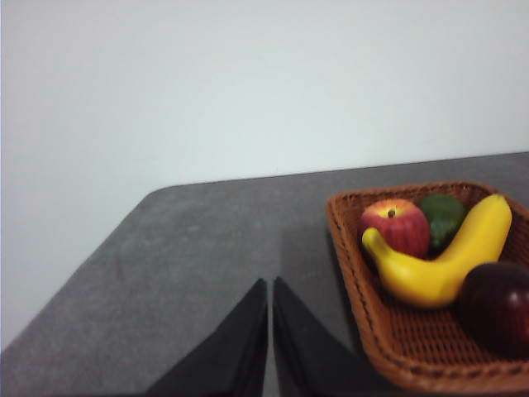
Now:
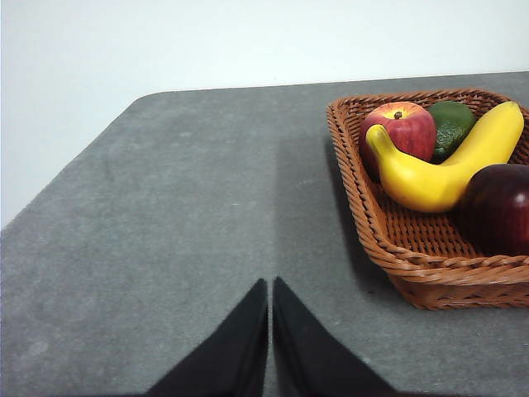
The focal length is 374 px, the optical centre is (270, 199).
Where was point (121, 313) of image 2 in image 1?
out of view
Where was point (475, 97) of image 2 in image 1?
[464, 188]
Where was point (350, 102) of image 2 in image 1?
[347, 197]
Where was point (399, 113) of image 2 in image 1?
[392, 211]
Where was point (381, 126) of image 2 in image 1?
[374, 229]
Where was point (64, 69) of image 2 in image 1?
[82, 170]
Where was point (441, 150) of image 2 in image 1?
[436, 242]
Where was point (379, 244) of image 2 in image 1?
[382, 353]
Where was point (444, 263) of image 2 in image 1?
[445, 372]
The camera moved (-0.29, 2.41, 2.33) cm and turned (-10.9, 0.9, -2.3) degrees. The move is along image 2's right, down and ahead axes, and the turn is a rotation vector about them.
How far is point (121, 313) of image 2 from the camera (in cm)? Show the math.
In image 1: out of view, so can't triangulate
Depth ~ 26.6 cm
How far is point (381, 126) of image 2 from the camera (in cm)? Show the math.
In image 1: (374, 229)
Lens distortion: small
Without the rotation = (374, 229) rotated by (10.9, -0.9, 2.3) degrees = (368, 162)
Shift in y = 162 - 126 = 36 px
Pixels from centre = 162 - 199 = -37 px
Depth = (focal length * move down - pixels from centre * move ahead) / shift = (374 * 2.41 - (-37) * 2.33) / 36 = (901.34 - (-86.21)) / 36 = 987.55 / 36 = 27.4 cm
